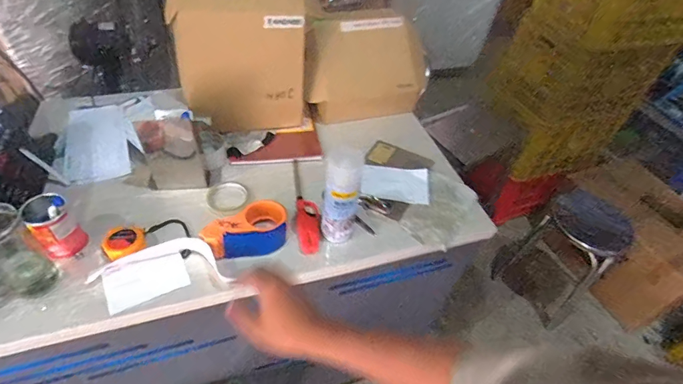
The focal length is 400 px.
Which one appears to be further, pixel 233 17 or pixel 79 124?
pixel 79 124

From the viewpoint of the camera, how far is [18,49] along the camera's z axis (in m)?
2.05

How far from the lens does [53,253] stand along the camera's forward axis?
0.70 metres

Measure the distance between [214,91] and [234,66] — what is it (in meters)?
0.08

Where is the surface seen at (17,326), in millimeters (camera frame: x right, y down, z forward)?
(-536, 222, 659)

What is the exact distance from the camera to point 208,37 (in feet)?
2.82

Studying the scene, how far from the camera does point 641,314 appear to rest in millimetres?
1596

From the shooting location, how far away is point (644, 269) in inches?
58.14

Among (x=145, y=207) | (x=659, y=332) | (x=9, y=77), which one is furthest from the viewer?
(x=659, y=332)

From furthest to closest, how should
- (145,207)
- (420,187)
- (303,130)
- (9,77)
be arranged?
(9,77) > (303,130) > (420,187) > (145,207)

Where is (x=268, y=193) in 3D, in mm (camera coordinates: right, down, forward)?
(-160, 2, 883)

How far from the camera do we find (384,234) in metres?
0.84

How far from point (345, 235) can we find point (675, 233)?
1.40 meters

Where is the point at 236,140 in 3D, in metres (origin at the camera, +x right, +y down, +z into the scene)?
(-0.252, -0.124, 0.958)

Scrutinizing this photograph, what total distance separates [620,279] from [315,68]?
1.42 meters

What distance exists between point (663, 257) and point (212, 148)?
1.59 meters

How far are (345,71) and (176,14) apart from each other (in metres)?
0.49

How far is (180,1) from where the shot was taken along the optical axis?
811mm

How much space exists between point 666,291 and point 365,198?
4.549 ft

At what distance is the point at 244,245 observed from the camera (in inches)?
29.18

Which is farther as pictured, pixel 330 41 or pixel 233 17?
pixel 330 41

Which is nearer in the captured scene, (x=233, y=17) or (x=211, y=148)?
(x=233, y=17)

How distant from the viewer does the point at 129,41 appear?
4.158 feet
